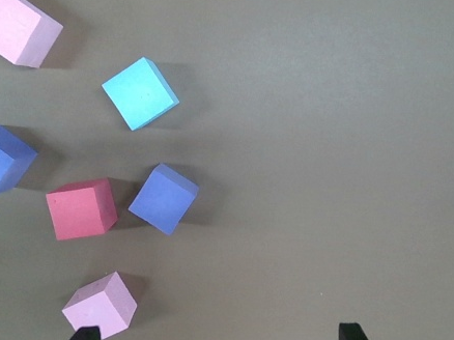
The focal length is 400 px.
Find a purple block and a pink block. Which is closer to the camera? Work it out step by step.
Purple block: pixel (103, 303), depth ≈ 50.6 cm
Pink block: pixel (8, 23), depth ≈ 43.5 cm
Comparison: 43.5 < 50.6
Closer: pink block
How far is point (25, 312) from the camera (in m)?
0.57
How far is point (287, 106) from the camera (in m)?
0.52
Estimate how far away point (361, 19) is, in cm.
50.0
